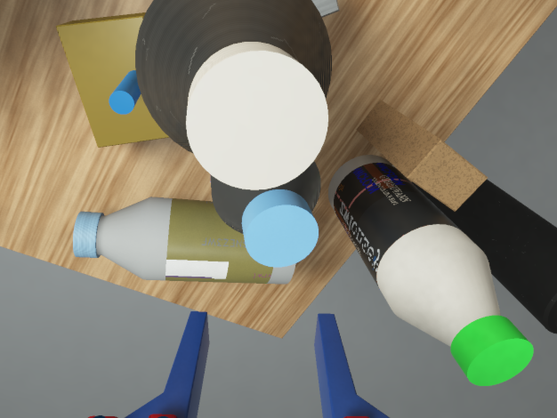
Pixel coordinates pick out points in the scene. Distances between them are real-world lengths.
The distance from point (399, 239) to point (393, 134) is 0.069 m.
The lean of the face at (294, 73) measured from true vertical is 90°.
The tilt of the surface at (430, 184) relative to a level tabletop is 0°.
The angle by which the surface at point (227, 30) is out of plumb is 28°.
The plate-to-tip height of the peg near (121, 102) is 0.046 m.
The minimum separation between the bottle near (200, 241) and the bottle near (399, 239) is 0.033 m.
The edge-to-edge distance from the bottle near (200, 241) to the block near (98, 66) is 0.041 m.
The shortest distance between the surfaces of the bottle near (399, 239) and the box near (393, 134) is 0.005 m.
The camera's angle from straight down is 32°.
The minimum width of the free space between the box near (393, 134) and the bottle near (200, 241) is 0.070 m.
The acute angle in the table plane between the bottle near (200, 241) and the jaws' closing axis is 9°.
